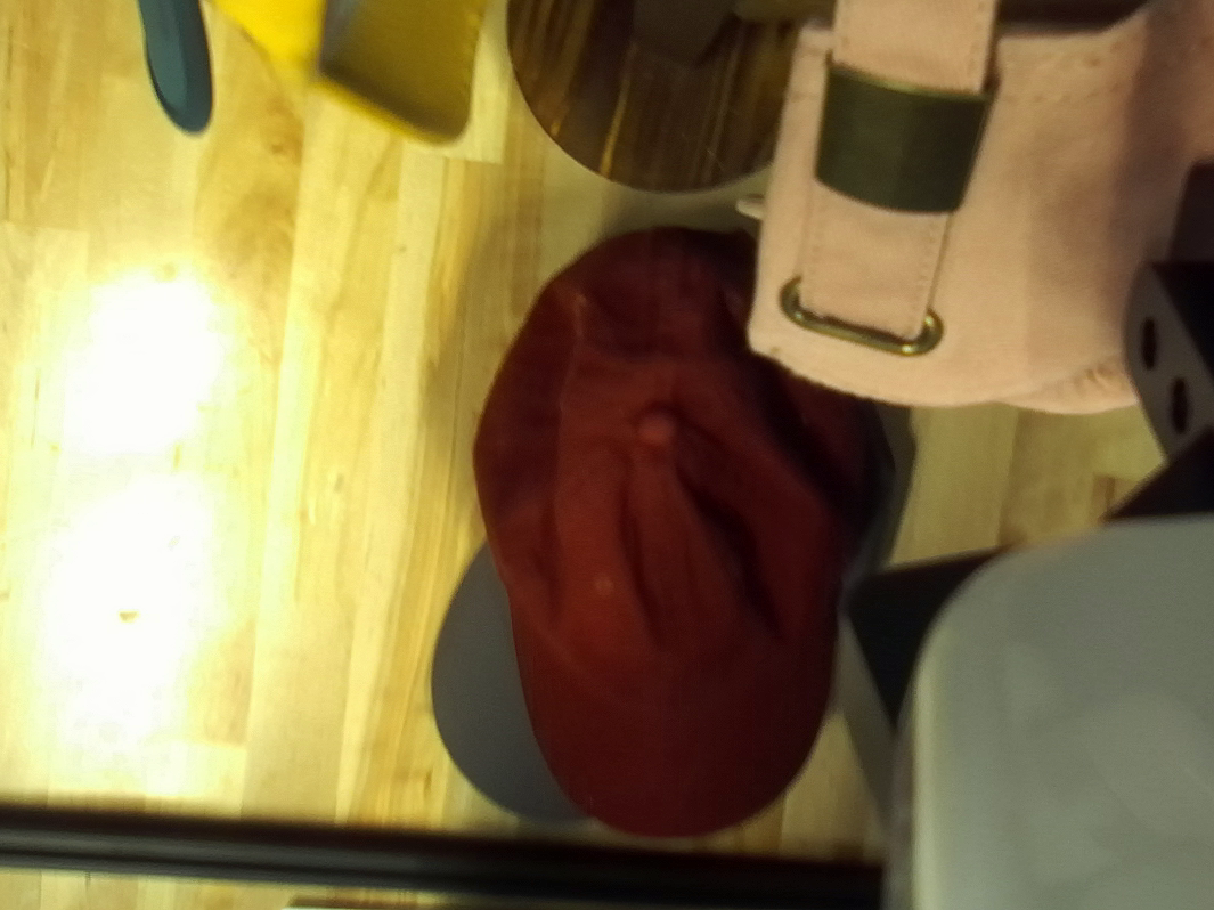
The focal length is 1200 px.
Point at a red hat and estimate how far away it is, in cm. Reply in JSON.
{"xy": [670, 463], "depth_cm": 46.7}
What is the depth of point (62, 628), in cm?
58.9
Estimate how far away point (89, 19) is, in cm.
55.9
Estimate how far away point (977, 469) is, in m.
0.628
